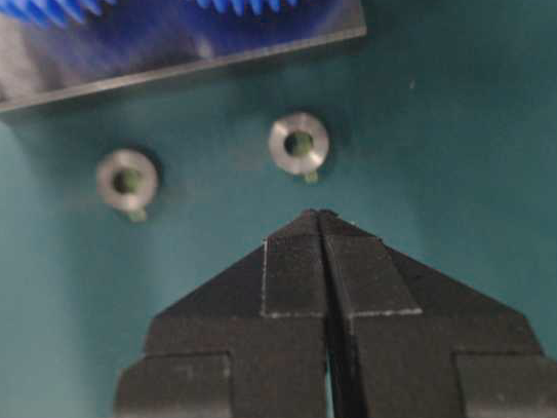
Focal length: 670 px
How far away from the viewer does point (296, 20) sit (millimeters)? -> 254 mm
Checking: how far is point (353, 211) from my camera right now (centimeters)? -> 27.2 cm
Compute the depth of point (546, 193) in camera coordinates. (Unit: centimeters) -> 27.0 cm
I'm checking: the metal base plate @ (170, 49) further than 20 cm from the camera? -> yes
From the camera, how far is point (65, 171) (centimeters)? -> 27.4 cm
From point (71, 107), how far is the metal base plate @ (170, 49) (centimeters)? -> 4.8 cm
